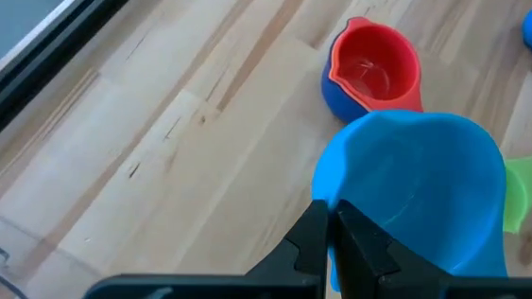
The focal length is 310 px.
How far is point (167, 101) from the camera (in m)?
0.283
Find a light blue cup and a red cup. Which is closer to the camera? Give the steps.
Light blue cup: pixel (410, 164), depth ≈ 13.2 cm
Red cup: pixel (374, 72), depth ≈ 30.6 cm
Compare the depths: 13.2 < 30.6
Closer to the camera: light blue cup
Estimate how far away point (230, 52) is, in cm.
30.6
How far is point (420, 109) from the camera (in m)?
0.260
